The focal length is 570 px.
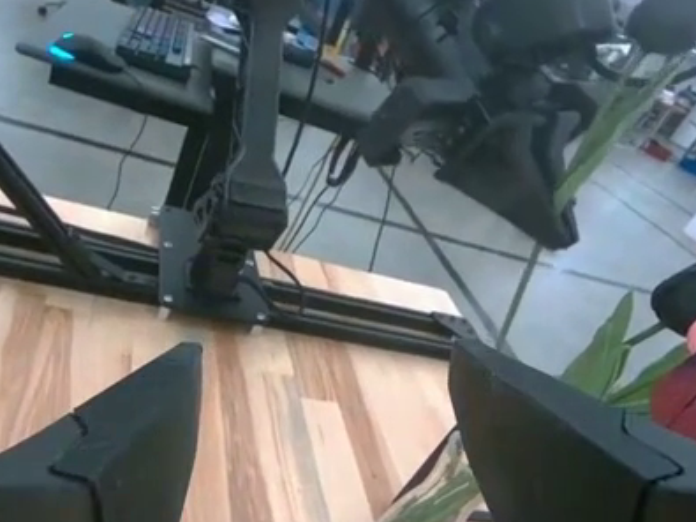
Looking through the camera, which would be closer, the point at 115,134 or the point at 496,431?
the point at 496,431

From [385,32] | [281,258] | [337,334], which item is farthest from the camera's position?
[281,258]

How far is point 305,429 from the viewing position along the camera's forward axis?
1.818 ft

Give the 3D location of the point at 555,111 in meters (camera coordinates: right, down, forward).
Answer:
(0.113, -0.082, 0.332)

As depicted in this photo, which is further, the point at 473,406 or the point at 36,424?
the point at 36,424

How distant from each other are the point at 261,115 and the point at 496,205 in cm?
31.4

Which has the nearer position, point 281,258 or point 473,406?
point 473,406

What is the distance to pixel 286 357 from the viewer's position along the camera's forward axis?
635 mm

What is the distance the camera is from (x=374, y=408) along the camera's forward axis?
62.6cm

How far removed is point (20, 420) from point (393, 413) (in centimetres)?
37.7

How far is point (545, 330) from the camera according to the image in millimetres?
3099

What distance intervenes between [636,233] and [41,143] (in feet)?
15.381

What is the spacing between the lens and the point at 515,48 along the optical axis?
0.325 meters

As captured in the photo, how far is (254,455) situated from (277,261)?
0.309 m

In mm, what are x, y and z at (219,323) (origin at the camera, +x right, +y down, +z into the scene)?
(-145, 70, 629)

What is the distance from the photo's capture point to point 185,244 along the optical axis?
683mm

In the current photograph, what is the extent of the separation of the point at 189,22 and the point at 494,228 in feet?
10.376

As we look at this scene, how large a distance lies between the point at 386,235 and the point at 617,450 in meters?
3.198

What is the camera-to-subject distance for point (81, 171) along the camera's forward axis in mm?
2397

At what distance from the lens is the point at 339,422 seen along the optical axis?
1.922 ft

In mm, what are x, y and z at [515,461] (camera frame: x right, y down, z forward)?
(24, 29, 87)

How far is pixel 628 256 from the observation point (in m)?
4.586

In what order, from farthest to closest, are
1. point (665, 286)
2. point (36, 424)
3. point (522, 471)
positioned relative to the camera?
point (36, 424) → point (665, 286) → point (522, 471)
